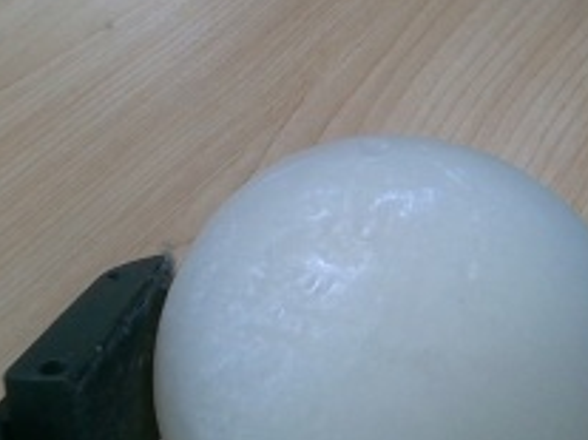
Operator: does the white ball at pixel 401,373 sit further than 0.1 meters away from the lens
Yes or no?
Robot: No
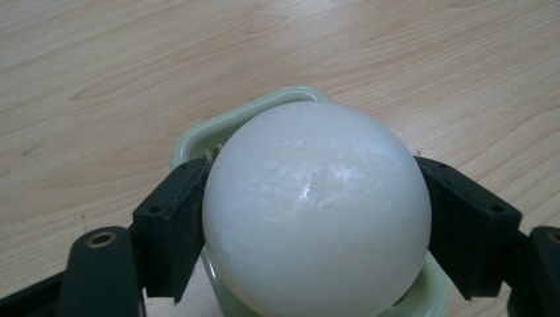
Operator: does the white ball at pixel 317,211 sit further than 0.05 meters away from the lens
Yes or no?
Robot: Yes
